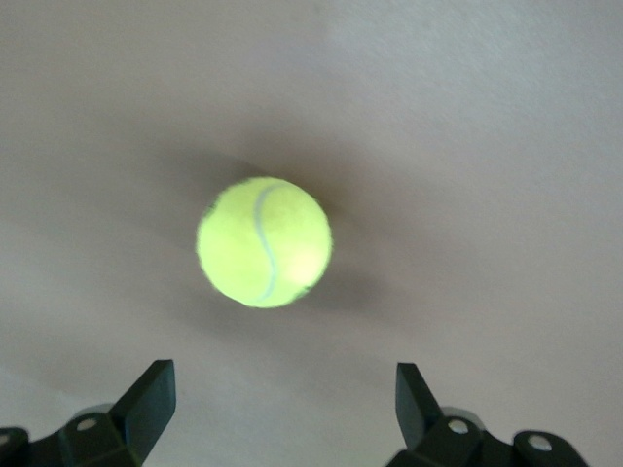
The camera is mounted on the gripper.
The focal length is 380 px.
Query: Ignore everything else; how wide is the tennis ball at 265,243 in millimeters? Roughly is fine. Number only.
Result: 64
